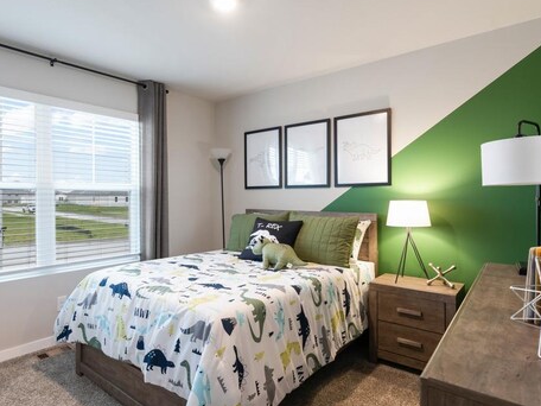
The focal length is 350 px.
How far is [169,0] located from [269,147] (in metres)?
2.00

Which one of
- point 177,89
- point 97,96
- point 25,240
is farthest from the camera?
point 177,89

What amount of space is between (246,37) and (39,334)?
9.63ft

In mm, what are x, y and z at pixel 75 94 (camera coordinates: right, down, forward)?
(-1789, -994, 3038)

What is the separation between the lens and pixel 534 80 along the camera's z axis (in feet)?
8.85

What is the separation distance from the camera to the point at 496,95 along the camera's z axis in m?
2.81

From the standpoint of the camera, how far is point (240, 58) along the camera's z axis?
3.09 metres

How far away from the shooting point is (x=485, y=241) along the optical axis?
9.39 feet

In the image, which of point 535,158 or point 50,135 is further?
point 50,135

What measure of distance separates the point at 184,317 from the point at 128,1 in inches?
75.2

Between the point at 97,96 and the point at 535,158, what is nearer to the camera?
the point at 535,158

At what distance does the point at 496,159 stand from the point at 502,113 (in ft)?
4.11

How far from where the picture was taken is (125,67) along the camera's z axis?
10.4 ft

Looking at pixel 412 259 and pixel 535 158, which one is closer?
pixel 535 158

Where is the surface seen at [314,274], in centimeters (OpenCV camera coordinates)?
(29, 49, 248)

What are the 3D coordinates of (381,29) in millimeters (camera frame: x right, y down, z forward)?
(778, -1251, 2680)

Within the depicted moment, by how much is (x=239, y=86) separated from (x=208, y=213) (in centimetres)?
156

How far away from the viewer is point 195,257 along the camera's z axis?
3.08 metres

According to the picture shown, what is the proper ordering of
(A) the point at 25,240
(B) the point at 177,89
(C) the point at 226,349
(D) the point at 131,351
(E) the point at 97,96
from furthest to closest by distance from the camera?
1. (B) the point at 177,89
2. (E) the point at 97,96
3. (A) the point at 25,240
4. (D) the point at 131,351
5. (C) the point at 226,349

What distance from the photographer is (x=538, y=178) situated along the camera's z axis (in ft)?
5.57

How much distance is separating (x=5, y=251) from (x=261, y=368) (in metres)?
2.30

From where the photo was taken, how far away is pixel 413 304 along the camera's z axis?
105 inches

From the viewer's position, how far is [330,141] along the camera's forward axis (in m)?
3.53
